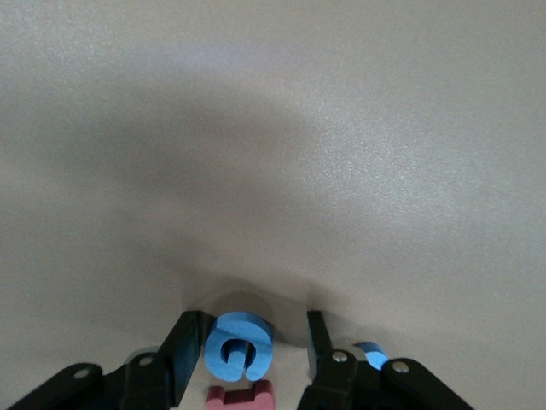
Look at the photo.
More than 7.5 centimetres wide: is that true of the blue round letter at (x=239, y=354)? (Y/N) N.
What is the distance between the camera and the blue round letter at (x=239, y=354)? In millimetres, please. 149 millimetres.
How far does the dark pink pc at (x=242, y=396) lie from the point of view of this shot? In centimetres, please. 15.7 centimetres.
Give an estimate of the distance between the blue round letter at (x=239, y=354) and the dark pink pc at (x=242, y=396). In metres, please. 0.025 metres.
